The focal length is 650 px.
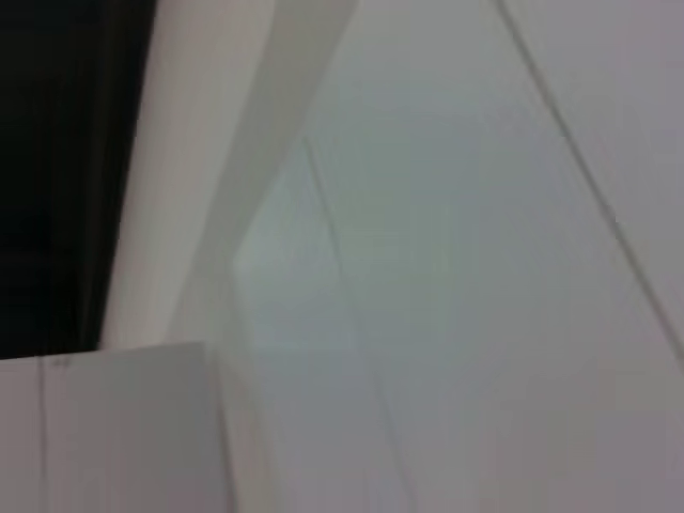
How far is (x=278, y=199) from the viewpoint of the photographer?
0.977 m

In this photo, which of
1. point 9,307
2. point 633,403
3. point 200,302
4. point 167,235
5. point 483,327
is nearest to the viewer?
point 633,403

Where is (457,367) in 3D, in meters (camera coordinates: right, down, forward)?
(0.103, 0.103, 0.615)

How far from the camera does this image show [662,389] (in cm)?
43.2

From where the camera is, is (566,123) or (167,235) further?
(167,235)

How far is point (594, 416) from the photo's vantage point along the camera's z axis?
480 mm

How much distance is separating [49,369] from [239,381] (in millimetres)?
438

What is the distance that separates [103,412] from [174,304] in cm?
37.1

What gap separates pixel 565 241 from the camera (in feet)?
1.626

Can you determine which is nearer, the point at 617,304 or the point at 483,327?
the point at 617,304

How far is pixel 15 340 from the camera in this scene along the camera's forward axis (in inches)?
150.67

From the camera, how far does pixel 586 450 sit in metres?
0.488

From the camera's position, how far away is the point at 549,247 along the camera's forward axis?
51.0 cm

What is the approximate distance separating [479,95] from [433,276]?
7.03 inches

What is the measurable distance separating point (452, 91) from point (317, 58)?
1.019ft

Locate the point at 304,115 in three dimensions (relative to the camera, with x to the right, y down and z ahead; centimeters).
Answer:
(-6.2, -19.6, 88.8)

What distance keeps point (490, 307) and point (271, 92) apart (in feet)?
1.887

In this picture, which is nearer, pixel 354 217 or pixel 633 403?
pixel 633 403

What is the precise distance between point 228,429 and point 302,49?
76.3 cm

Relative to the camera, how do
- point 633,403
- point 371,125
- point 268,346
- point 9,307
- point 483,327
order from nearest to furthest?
point 633,403, point 483,327, point 371,125, point 268,346, point 9,307

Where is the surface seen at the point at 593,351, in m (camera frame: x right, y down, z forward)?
(0.179, 0.068, 0.478)

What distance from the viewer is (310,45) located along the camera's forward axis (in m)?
0.876

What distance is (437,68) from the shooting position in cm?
62.2
